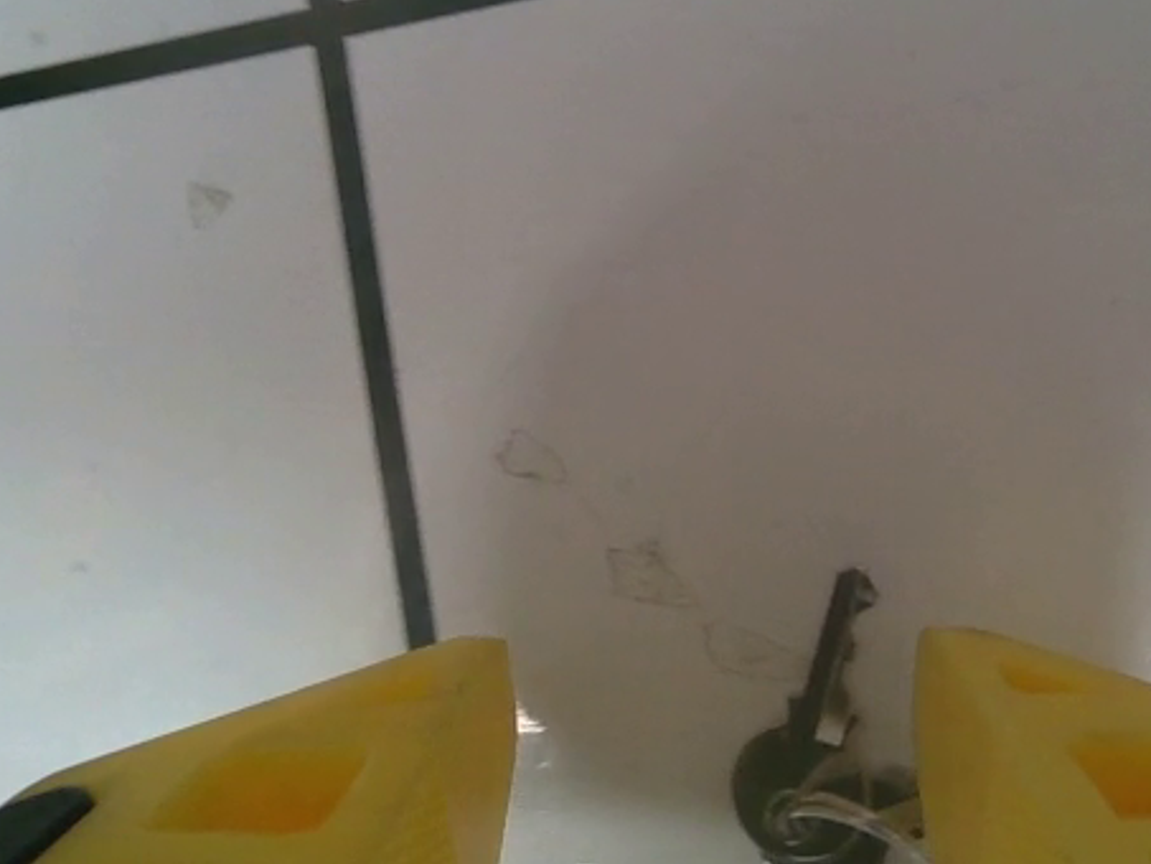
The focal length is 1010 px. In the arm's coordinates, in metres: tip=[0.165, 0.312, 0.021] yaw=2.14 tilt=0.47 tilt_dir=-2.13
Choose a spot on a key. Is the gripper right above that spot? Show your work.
Key: at (821, 712)
Spot straight below the gripper: (735, 640)
Error right in the picture ≈ 0.009 m
Error up in the picture ≈ -0.007 m
Picture right, in the arm's axes = (cos(yaw), sin(yaw)) = (cos(2.14), sin(2.14)) = (-0.539, 0.842)
Picture up, in the arm's axes = (-sin(yaw), cos(yaw)) = (-0.842, -0.539)
Move = error right · picture right + error up · picture up = 0.009 · (-0.539, 0.842) + (-0.007) · (-0.842, -0.539) = (0.001, 0.011) m
Goal = tip + move = (0.165, 0.312) + (0.001, 0.011) = (0.166, 0.323) m
Length of the move = √(0.001² + 0.011²) = 0.011 m
Lined up (within 0.02 m)? 0.011 < 0.02, so yes
